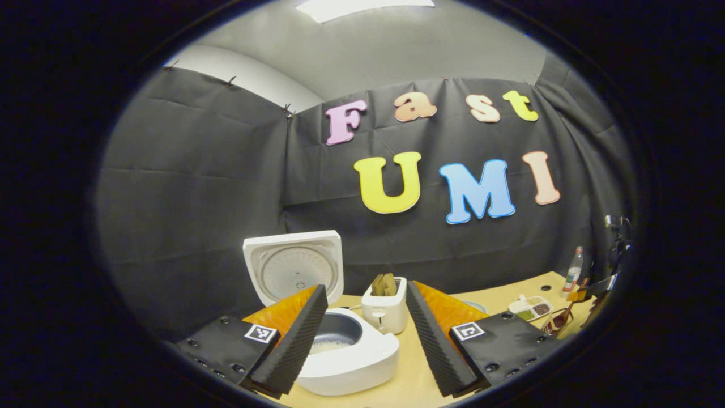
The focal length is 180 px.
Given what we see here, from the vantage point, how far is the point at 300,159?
1199 millimetres

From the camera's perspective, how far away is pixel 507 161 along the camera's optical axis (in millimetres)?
661

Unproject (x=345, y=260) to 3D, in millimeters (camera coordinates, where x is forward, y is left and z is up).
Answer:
(981, 103, -342)

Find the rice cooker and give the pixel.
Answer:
[345,357]

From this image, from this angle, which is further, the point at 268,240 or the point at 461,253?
the point at 461,253

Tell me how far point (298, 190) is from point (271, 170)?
10.17 inches

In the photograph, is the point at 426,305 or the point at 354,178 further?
the point at 354,178

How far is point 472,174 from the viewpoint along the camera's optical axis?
0.747m

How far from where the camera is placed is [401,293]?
527 millimetres

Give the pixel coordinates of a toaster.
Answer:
(385, 312)

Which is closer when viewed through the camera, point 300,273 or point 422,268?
point 300,273

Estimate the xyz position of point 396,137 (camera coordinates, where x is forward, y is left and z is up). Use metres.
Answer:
(0.930, -0.186, 0.438)

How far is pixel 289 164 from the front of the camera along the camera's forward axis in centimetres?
123.5

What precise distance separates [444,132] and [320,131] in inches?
32.68

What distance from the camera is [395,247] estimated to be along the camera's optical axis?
0.885m

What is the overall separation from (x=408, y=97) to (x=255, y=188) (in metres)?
1.155

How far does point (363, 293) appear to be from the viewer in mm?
925

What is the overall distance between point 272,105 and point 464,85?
1461 millimetres

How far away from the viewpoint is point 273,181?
1120 millimetres
